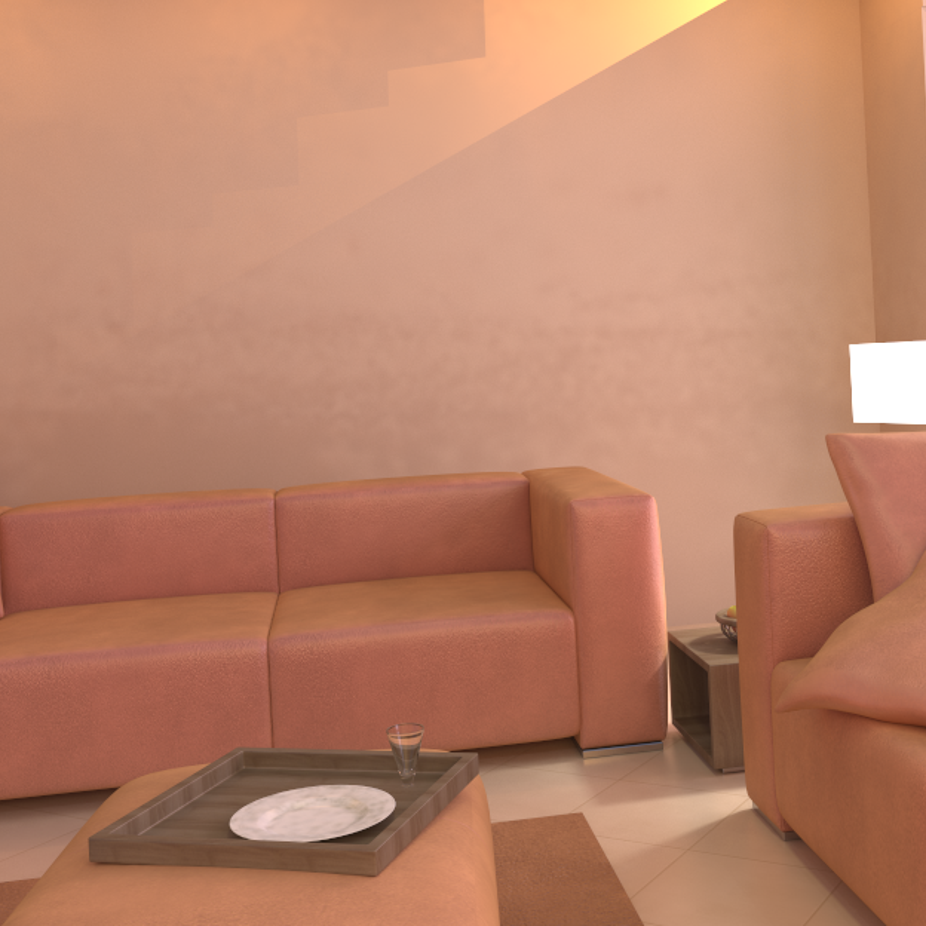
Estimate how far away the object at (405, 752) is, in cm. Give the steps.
Opposite edges: (405, 723), (405, 780)
Real size ≈ 9.1 cm
Apparent size = 780 - 723 = 57 px
Focal length ≈ 1320 px
Depth = focal length * real size / apparent size = 1320 * 9.1 / 57 = 210.7 cm
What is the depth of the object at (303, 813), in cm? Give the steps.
Opposite edges: (229, 821), (395, 805)
Real size ≈ 24.6 cm
Apparent size = sqrt((395 - 229)^2 + (821 - 805)^2) = 167 px
Depth = focal length * real size / apparent size = 1320 * 24.6 / 167 = 194.4 cm
